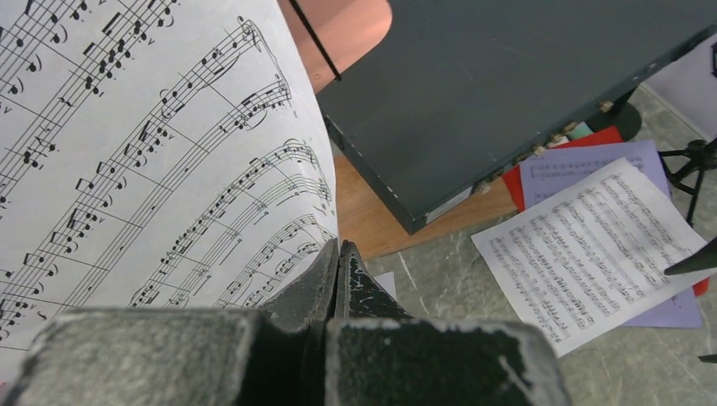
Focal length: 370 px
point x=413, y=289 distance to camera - 58 cm
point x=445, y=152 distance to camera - 32 cm
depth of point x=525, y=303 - 55 cm
